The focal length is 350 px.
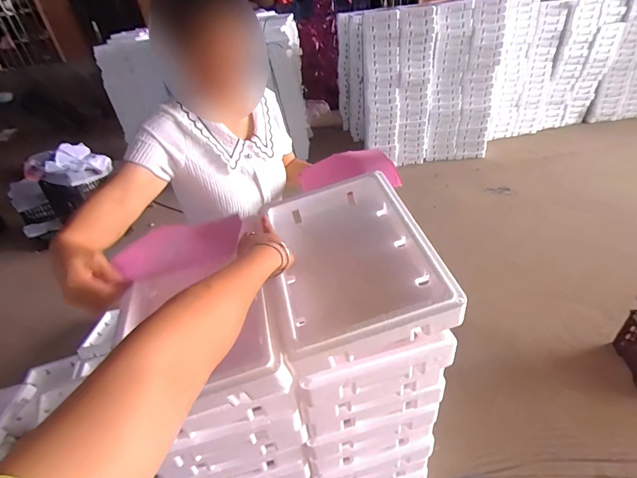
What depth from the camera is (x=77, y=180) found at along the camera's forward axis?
79.72 inches

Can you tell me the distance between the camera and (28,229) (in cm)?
211.8

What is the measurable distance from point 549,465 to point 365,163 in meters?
1.308

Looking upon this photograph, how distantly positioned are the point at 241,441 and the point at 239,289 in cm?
30.7

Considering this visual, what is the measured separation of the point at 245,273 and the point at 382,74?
2.587m

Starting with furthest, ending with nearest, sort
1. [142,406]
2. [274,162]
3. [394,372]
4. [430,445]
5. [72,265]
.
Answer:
[274,162], [430,445], [394,372], [72,265], [142,406]

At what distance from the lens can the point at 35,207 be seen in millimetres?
2067

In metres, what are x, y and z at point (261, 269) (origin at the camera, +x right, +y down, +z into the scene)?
(-0.075, 0.041, 0.466)

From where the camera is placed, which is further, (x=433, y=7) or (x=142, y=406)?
(x=433, y=7)

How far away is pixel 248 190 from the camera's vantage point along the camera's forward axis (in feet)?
2.922

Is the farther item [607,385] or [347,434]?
[607,385]

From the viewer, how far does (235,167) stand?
85.3cm

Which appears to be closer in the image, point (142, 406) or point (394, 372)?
point (142, 406)

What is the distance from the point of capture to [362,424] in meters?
0.644

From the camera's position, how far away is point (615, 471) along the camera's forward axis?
1.238 m

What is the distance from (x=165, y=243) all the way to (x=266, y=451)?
43.8 cm

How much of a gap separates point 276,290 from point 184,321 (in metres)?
0.238

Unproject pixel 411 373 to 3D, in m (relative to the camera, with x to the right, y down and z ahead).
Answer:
(0.153, 0.222, 0.578)

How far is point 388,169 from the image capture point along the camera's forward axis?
0.866 m

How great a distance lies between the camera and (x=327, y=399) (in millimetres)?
554

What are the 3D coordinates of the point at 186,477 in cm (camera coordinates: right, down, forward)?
(-22.3, 40.5, 59.7)

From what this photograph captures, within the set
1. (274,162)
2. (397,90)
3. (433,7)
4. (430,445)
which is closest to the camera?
(430,445)

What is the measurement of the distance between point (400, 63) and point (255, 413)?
2.650 metres
